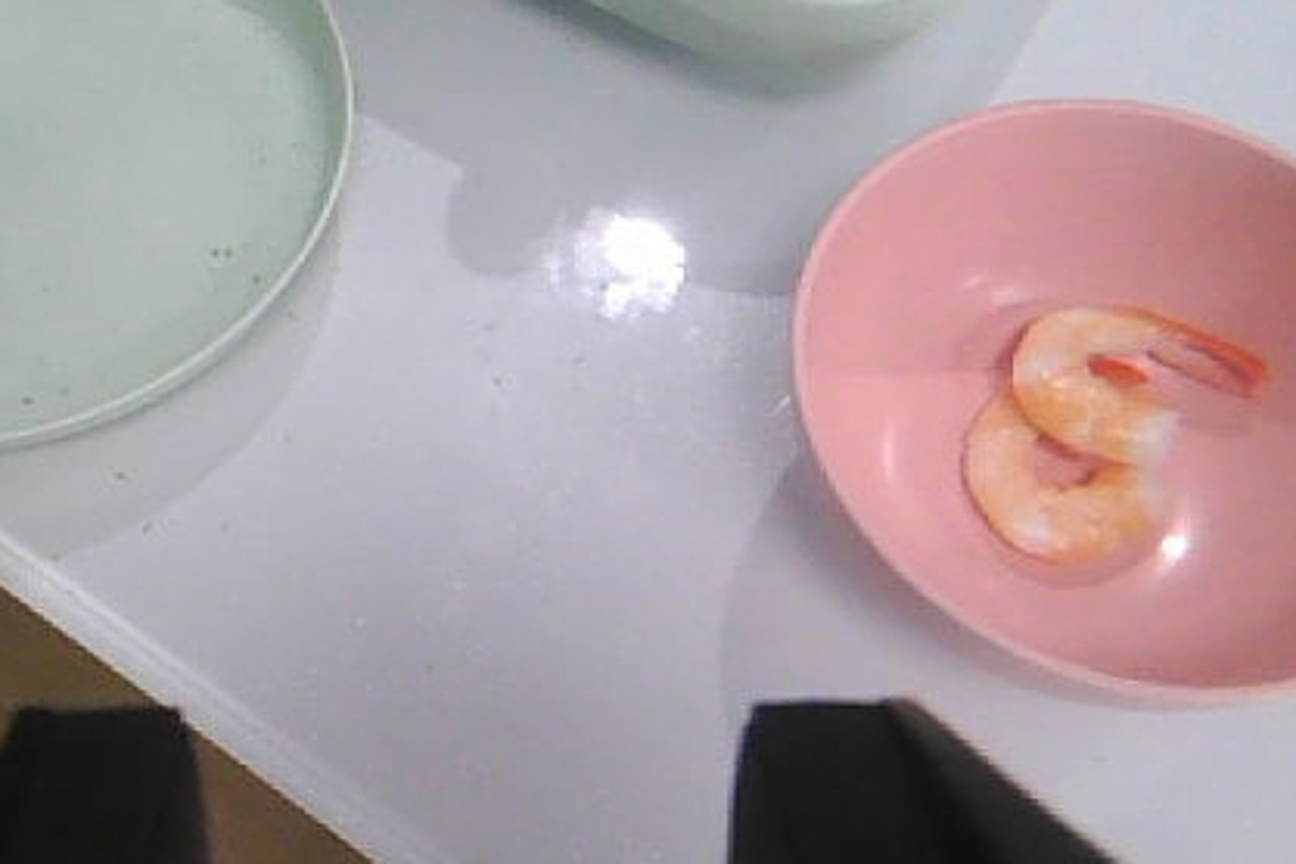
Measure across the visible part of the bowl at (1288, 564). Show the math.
Actual size ≈ 12.5 cm
Edge pixels: (1114, 104), (1114, 688)
Size in pixels = 688 − 104 = 584 px
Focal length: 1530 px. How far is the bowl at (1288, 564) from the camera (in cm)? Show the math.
Distance = focal length × actual size ÷ size in pixels = 1530 × 12.5 ÷ 584 = 32.7 cm
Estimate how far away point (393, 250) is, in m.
0.39
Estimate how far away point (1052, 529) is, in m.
0.34
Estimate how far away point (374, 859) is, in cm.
32.6
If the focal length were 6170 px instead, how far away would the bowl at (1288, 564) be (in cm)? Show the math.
Distance = focal length × actual size ÷ size in pixels = 6170 × 12.5 ÷ 584 = 132.1 cm
